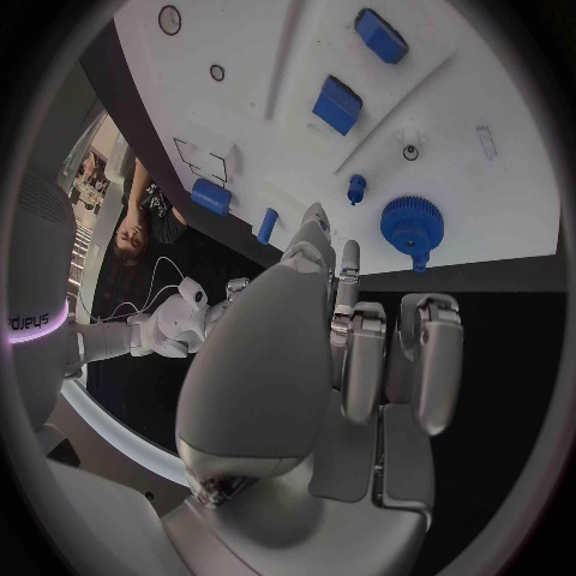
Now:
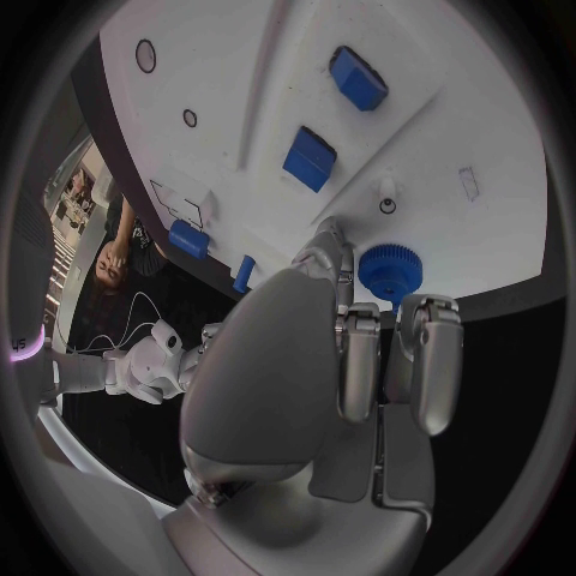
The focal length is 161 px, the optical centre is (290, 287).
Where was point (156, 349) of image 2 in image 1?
[183, 305]
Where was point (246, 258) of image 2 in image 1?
[269, 211]
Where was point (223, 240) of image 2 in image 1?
[246, 196]
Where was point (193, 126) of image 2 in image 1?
[221, 80]
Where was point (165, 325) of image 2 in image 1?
[191, 282]
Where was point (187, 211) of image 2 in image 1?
[211, 167]
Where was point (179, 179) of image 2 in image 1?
[203, 135]
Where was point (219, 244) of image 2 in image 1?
[240, 200]
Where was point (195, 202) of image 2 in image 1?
[220, 155]
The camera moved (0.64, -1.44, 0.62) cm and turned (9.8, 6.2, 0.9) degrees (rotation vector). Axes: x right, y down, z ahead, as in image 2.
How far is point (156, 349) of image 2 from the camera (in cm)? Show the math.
Same point in image 1: (183, 305)
Lens distortion: too large to triangulate
Depth ≈ 22.5 cm
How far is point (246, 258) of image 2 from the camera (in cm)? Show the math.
Same point in image 1: (269, 211)
Lens distortion: too large to triangulate
Depth ≈ 19.4 cm
